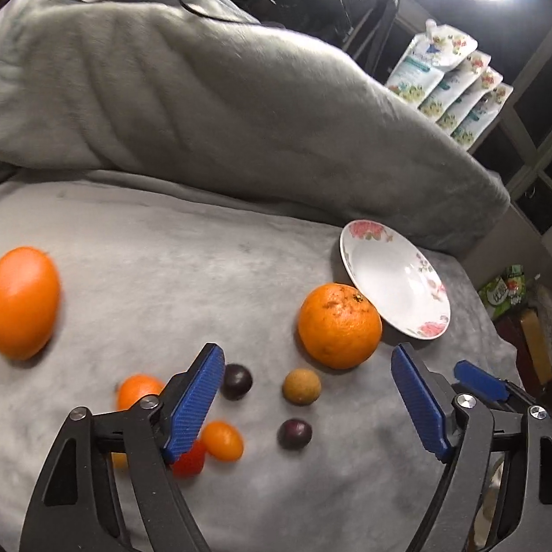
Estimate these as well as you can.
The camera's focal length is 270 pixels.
(1) Treated as a south-up map, would the big orange @ (339,326) lie to the north of the red fruit @ (190,462)?
Solution: no
(2) In a selfie-style mirrored version of this photo, is the red fruit @ (190,462) on the right side?
Solution: yes
(3) Suppose the red fruit @ (190,462) is rotated so it points at the big orange @ (339,326). Does it then point left or right in the camera's view?
Solution: right
(4) If both were moved onto an empty tray, which would take up less of its surface, the big orange @ (339,326) or the tan longan?
Solution: the tan longan
